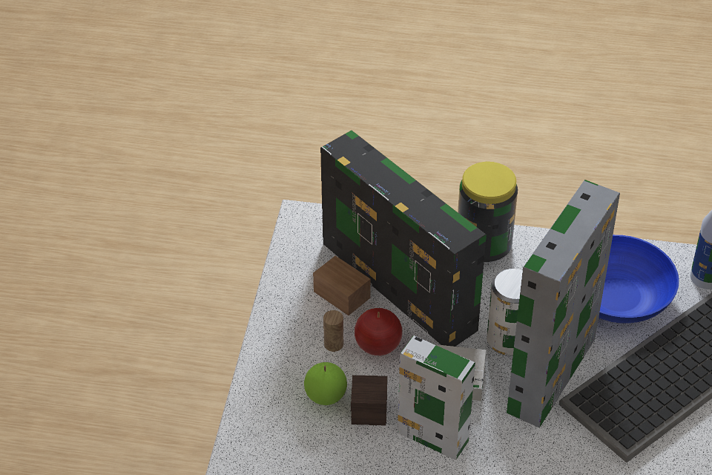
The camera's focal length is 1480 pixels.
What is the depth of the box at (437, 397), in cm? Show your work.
True size ≈ 10.0 cm
Edge pixels: (399, 394), (471, 400)
Size in the image = √((471 - 399)² + (400 - 394)²) = 72 px
Depth = focal length × true size / size in the image = 1480 × 10.0 / 72 = 205.6 cm
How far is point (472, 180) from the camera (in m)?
2.204
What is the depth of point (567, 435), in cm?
204.6
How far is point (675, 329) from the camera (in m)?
2.160
